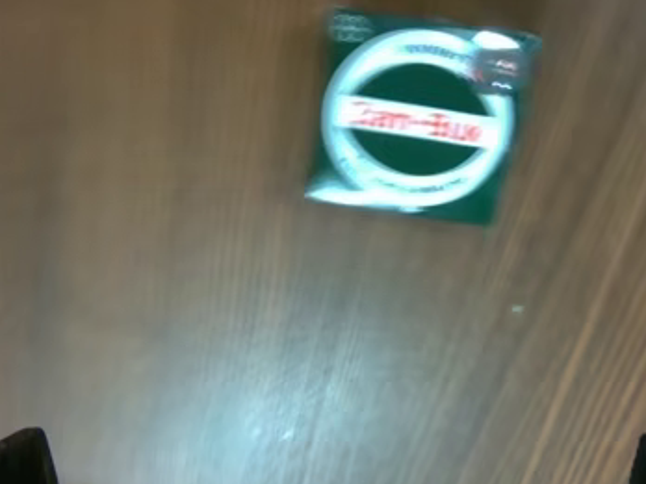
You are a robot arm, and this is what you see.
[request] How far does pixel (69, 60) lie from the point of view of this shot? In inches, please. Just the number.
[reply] 9.2
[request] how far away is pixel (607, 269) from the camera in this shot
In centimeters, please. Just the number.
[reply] 22.1
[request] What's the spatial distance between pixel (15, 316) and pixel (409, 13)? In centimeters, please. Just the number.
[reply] 22.0
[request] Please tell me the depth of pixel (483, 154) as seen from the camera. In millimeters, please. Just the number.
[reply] 190
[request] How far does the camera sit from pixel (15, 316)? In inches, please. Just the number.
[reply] 11.2
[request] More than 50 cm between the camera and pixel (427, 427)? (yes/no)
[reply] no
